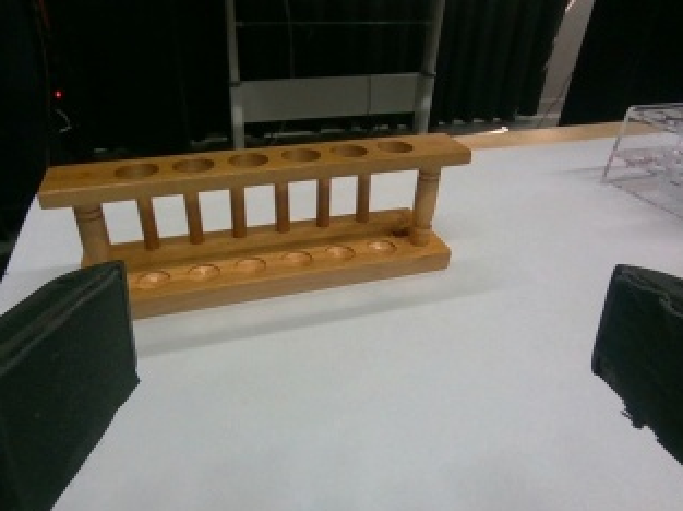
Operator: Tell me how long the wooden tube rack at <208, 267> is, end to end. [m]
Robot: That's around 0.213 meters.
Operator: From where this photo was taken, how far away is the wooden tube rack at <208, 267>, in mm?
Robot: It's 303 millimeters away.
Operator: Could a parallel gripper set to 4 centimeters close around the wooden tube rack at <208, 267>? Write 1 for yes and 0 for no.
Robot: 0
